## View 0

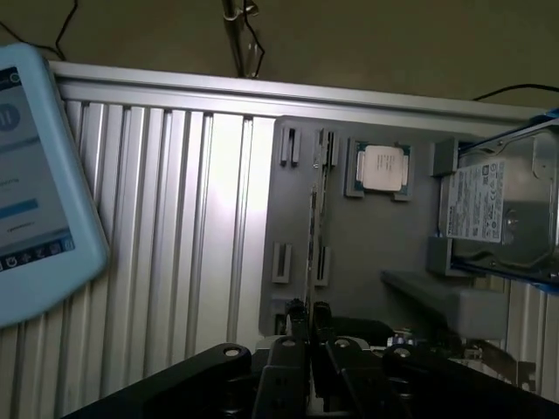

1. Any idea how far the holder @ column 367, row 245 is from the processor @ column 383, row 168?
Roughly 7.6 centimetres.
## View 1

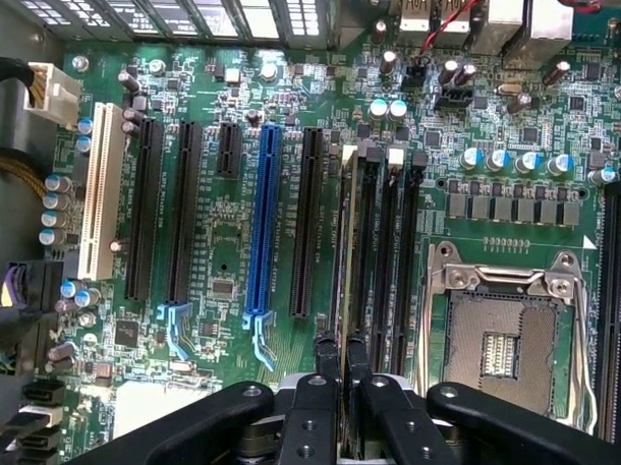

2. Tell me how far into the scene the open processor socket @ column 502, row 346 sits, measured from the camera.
Roughly 18.7 centimetres.
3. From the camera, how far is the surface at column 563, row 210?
Roughly 18.4 centimetres.
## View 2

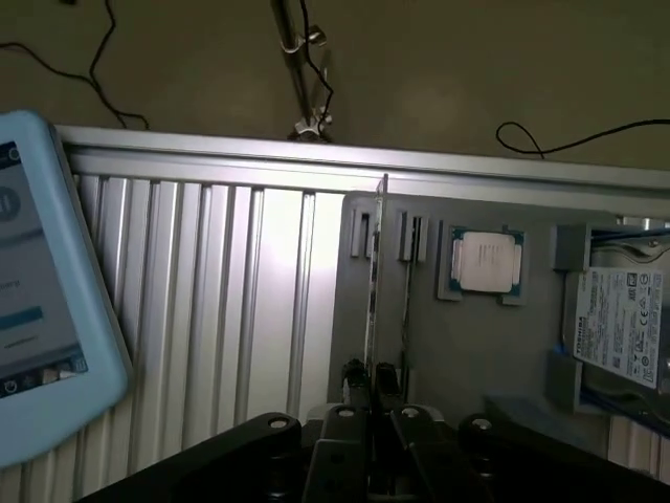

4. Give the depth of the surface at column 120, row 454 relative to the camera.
Roughly 31.0 centimetres.
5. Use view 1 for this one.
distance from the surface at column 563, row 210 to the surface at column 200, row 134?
Roughly 17.6 centimetres.
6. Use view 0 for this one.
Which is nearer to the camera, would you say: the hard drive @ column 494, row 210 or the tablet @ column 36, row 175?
The hard drive.
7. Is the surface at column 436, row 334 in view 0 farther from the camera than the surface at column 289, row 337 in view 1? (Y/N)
Y.
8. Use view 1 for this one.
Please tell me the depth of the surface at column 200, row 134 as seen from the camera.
Roughly 19.8 centimetres.
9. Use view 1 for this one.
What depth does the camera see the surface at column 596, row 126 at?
Roughly 19.1 centimetres.
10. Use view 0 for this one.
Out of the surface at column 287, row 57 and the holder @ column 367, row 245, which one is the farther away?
The surface at column 287, row 57.
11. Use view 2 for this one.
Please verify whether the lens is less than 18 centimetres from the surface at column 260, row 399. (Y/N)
N.
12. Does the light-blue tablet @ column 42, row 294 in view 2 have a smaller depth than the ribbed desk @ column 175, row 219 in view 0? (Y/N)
Y.
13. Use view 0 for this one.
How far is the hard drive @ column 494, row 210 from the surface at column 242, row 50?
Roughly 52.4 centimetres.
